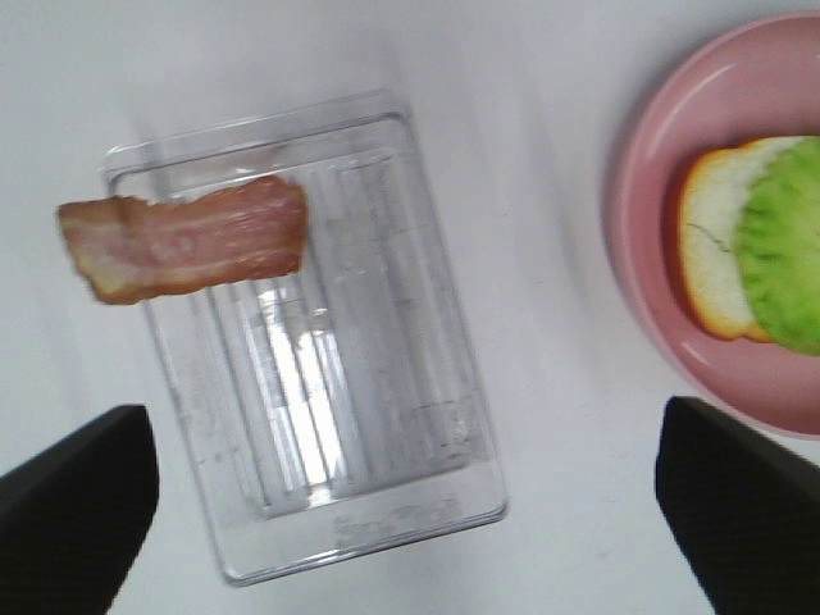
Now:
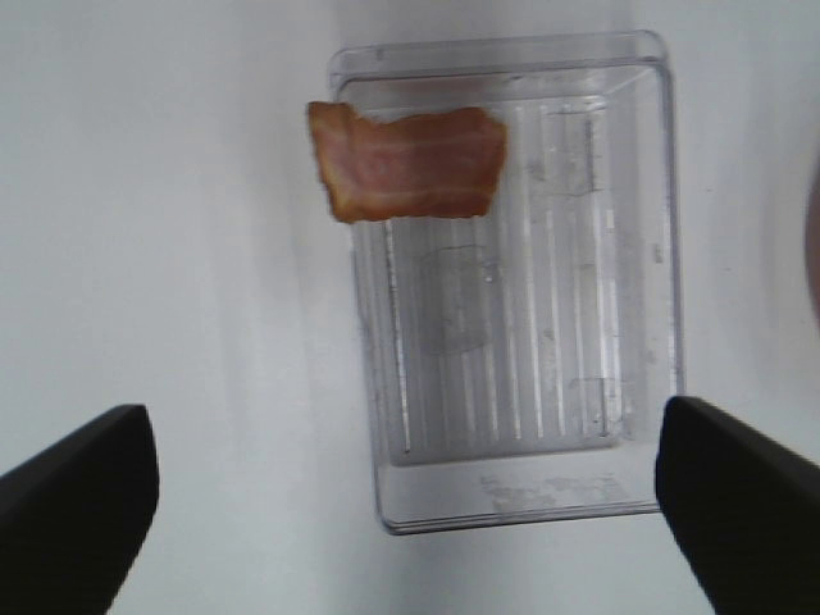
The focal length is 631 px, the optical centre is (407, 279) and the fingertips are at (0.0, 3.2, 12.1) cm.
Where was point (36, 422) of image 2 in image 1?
out of view
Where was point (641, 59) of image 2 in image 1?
[384, 115]
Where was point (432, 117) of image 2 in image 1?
[233, 190]
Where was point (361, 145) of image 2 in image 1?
[155, 228]
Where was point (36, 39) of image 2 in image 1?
out of view
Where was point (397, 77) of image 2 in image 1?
[174, 163]
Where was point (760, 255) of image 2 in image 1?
[566, 265]
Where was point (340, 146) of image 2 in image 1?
[109, 236]
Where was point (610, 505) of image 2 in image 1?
[443, 524]
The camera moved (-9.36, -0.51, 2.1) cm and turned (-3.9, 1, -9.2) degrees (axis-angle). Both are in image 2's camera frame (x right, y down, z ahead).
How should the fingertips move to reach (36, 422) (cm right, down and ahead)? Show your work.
Same point in image 1: out of view, so can't triangulate
Depth ≈ 29.6 cm
Right of the camera ≈ -17.2 cm
Down from the camera ≈ 6.6 cm
Offset = (right, down, depth) − fingertips = (-17.2, 6.6, 29.6) − (0.0, 3.2, 12.1) = (-17.2, 3.4, 17.5) cm
If I closed now, would that point be between the fingertips? no
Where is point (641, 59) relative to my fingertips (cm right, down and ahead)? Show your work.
Same point in image 1: (384, 115)
Lens distortion: small
With the camera's turn undone = (384, 115) rotated by (3.9, -1, 9.2) degrees = (403, 66)
Parallax in x = 403 − 641 = -238 px
Pixels from centre = 403 − 407 = -4 px
Depth = (focal length × move right − pixels from centre × move ahead) / parallax = (631 × (-9.36) − (-4) × 2.1) / (-238) = (-5906.16 − (-8.4)) / (-238) = -5897.76 / (-238) = 24.8 cm
Right of the camera = (x − centre x) × depth / focal length = (641 − 407) × 24.8 / 631 = 9.2 cm
Down from the camera = (y − centre y) × depth / focal length = (59 − 279) × 24.8 / 631 = -8.6 cm
Offset = (right, down, depth) − fingertips = (9.2, -8.6, 24.8) − (0.0, 3.2, 12.1) = (9.2, -11.8, 12.7) cm
If I closed now, would that point be between the fingertips? no
